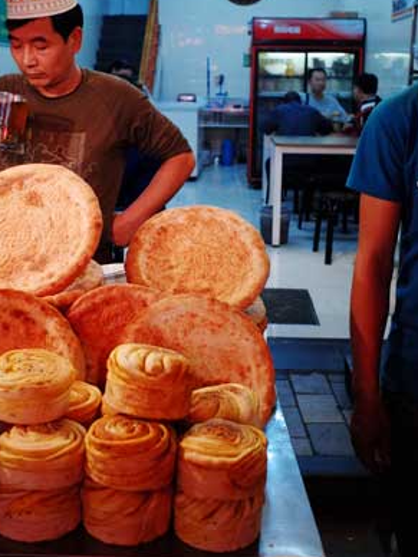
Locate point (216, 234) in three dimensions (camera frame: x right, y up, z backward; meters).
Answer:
(0.02, 0.10, -1.53)

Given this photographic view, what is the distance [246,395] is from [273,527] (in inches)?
8.3

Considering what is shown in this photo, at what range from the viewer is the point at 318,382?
12.2 feet

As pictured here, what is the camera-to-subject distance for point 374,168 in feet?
4.56

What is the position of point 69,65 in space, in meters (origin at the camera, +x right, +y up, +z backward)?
(-0.43, 0.65, -2.09)

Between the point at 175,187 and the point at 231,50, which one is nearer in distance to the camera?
the point at 175,187

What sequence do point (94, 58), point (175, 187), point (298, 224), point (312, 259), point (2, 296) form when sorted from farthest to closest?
point (94, 58) > point (298, 224) > point (312, 259) > point (175, 187) > point (2, 296)

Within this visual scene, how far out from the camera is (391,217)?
141 centimetres

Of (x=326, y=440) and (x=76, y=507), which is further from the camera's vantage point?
(x=326, y=440)

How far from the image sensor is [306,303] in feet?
16.8

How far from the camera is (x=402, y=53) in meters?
7.28

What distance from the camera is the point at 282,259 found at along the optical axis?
6.34 m

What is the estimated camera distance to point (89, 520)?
1049 mm

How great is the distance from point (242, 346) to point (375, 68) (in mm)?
8349

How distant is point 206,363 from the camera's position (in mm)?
1268

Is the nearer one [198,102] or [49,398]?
[49,398]

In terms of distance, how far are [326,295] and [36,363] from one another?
4.39m

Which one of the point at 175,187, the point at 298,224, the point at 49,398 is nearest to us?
the point at 49,398

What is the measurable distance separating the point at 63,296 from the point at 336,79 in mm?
9699

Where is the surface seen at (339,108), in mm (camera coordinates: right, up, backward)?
(1799, 2342, -9580)

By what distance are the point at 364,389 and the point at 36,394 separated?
0.71 metres

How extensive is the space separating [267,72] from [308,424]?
8.04 metres

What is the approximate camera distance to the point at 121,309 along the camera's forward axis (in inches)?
52.2
